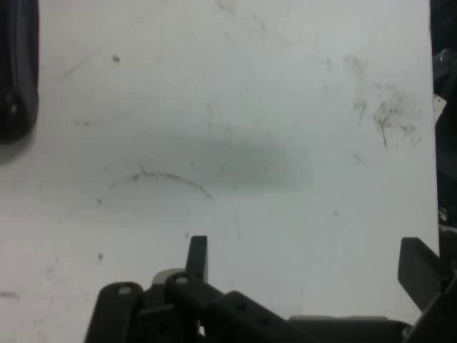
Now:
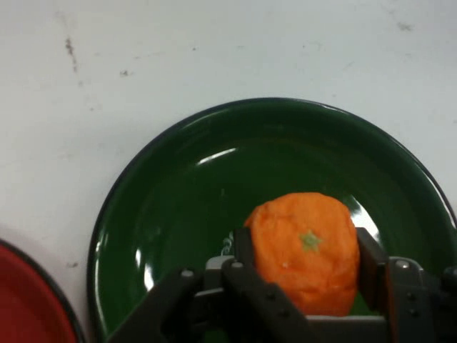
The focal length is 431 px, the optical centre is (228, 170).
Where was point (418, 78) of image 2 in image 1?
out of view
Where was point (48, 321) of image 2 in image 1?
out of view
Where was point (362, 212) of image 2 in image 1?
out of view
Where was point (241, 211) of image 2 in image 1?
out of view
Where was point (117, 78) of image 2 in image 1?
out of view
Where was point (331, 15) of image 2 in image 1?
out of view
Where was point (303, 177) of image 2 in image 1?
out of view
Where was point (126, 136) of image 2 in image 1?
out of view
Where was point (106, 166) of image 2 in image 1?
out of view
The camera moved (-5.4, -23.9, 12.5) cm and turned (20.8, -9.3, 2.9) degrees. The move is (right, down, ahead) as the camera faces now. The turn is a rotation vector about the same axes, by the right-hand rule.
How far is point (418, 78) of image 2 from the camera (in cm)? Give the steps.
Same point in image 1: out of view, so can't triangulate
Depth by eye ≈ 33.7 cm
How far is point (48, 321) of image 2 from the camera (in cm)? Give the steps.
Same point in image 1: out of view, so can't triangulate
Depth by eye ≈ 24.8 cm
